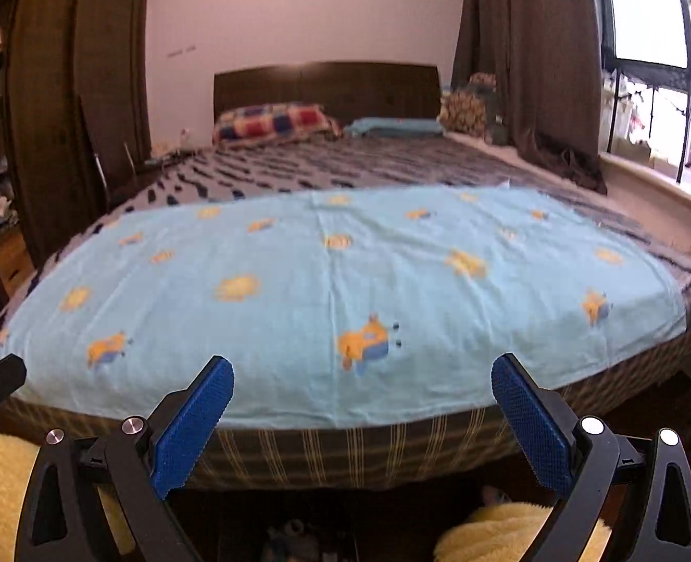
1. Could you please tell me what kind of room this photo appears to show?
It appears to be a bedroom.
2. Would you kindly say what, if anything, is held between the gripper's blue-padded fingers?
Nothing
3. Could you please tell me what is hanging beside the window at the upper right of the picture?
A dark brown curtain
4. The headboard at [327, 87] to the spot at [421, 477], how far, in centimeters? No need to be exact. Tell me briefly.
roughly 208 cm
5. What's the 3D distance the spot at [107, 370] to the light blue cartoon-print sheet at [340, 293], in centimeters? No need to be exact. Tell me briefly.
My estimate is 28 cm.
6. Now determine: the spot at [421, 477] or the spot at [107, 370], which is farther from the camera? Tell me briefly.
That would be the spot at [421, 477].
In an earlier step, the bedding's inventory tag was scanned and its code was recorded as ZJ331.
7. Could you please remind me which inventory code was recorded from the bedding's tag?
The recorded inventory code was ZJ331.
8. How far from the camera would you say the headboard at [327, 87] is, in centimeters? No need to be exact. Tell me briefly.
I'd estimate 178 cm.
